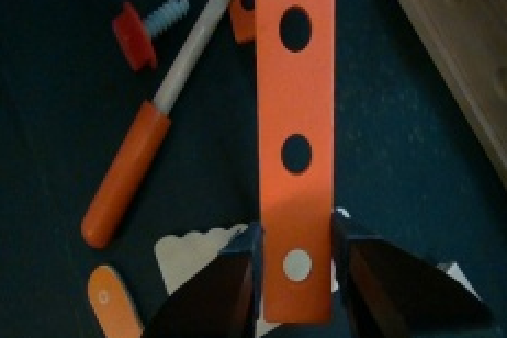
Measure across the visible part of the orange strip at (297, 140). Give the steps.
Actual size ≈ 2.8 cm
Opposite edges: (260, 140), (332, 140)
Apparent size = 332 - 260 = 72 px
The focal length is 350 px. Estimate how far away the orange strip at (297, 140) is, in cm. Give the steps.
Depth = focal length · actual size / apparent size = 350 · 2.8 / 72 = 13.6 cm
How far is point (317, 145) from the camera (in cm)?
13.4
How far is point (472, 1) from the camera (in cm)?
17.8
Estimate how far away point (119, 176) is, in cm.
21.0
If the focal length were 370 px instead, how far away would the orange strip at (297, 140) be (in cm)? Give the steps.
Depth = focal length · actual size / apparent size = 370 · 2.8 / 72 = 14.4 cm
